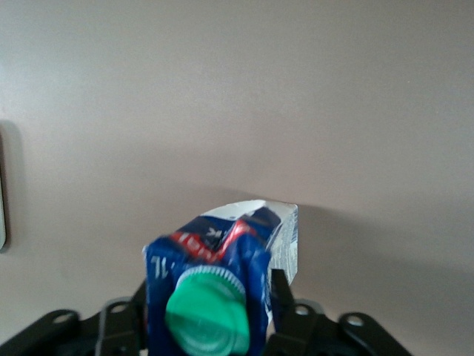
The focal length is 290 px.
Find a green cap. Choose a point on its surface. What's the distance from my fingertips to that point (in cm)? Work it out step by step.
Where the fingertips would meet: at (219, 283), depth ≈ 16.4 cm
Green cap: at (206, 320), depth ≈ 12.4 cm
Forward = object depth - fingertip depth = 12.4 - 16.4 = -4.0 cm
Right of the fingertips ≈ -0.3 cm
Down from the fingertips ≈ 0.2 cm
Distance = sqrt(forward^2 + right^2 + down^2) = sqrt((-4.0)^2 + (-0.3)^2 + 0.2^2) = 4.0 cm
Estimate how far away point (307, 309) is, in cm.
11.3
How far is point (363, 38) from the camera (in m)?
0.249
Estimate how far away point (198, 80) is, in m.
0.310
